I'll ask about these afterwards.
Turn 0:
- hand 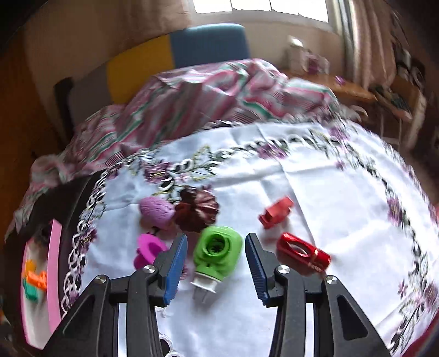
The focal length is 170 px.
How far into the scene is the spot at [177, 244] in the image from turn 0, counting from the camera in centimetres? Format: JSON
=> {"value_cm": 10.6}
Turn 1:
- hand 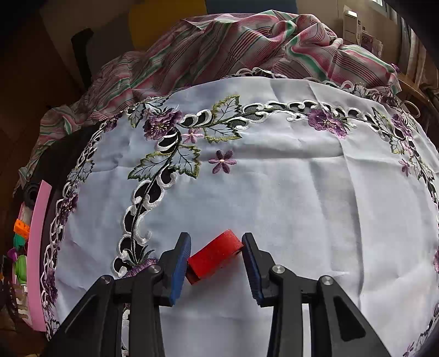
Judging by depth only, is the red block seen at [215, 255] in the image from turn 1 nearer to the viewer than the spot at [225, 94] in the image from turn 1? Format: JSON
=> {"value": true}
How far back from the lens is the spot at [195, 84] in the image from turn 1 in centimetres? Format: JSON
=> {"value_cm": 35.9}
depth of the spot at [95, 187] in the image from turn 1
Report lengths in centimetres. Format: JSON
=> {"value_cm": 19.8}
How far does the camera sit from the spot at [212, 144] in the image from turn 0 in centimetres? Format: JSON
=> {"value_cm": 35.8}
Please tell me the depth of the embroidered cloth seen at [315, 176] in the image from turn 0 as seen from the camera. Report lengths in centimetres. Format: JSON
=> {"value_cm": 26.2}
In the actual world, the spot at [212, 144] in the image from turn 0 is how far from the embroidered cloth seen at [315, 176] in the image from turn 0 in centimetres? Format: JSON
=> {"value_cm": 22.2}
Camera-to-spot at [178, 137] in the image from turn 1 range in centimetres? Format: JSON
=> {"value_cm": 20.9}
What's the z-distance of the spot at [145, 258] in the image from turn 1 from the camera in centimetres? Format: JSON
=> {"value_cm": 14.3}
